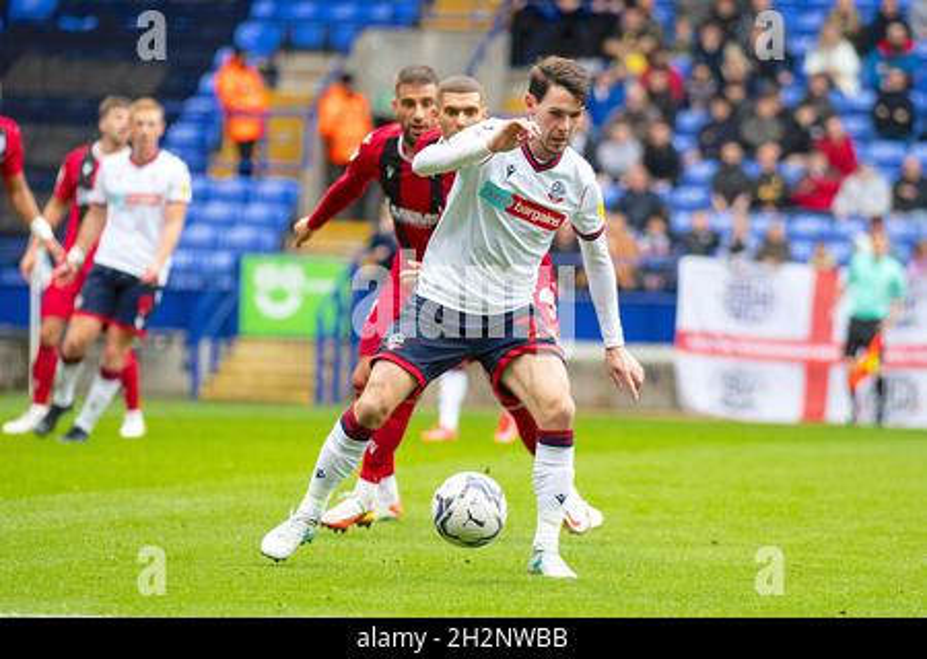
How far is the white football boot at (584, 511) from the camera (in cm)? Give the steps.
Edge pixels: (567, 497), (600, 526)
Real size ≈ 23.7 cm
Apparent size = √((600 - 567)² + (526 - 497)²) = 44 px
Focal length ≈ 2090 px
Distance = focal length × real size / apparent size = 2090 × 23.7 / 44 = 1125.8 cm
